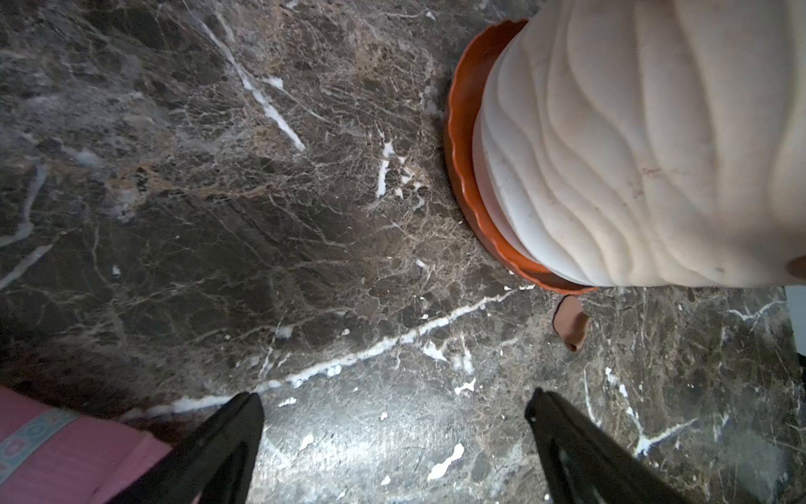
[request] How big is the sideways gap from the hand to the pot @ (632, 153), and which way (mm)?
[reply] 96mm to the right.
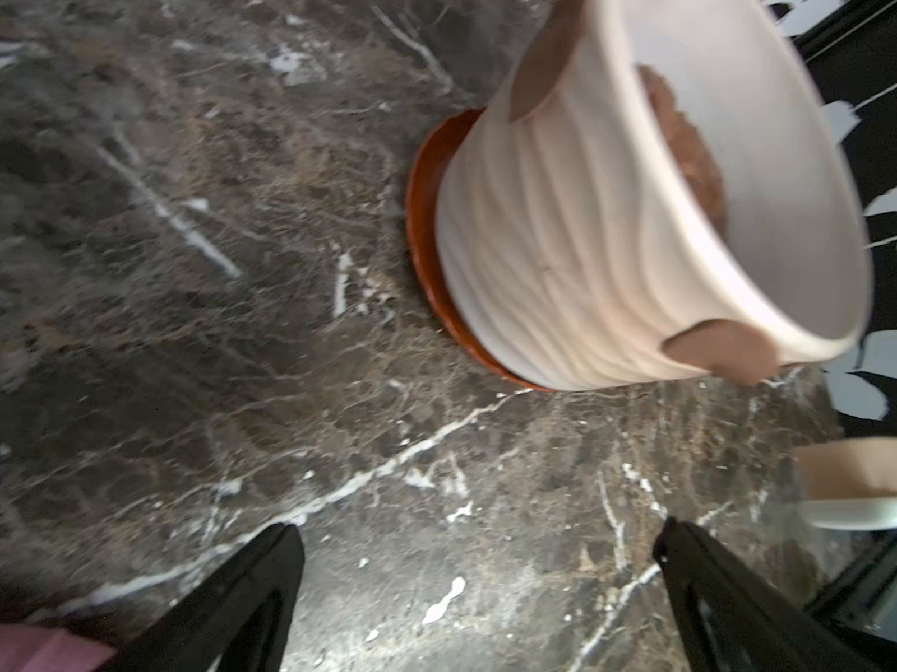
[request] How big is the sideways gap from the hand to the orange-brown saucer @ (423, 193), and which way (mm)?
[reply] 39mm to the left.
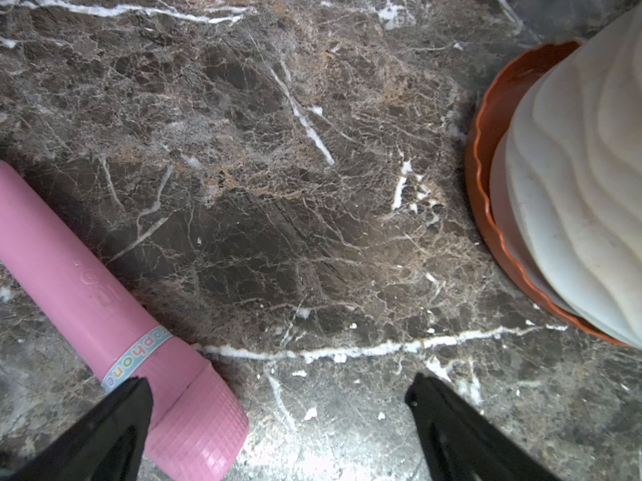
[request] How big is the sideways gap from the hand to the orange-brown saucer @ (488, 165), and which way (mm)?
[reply] 160mm to the right.
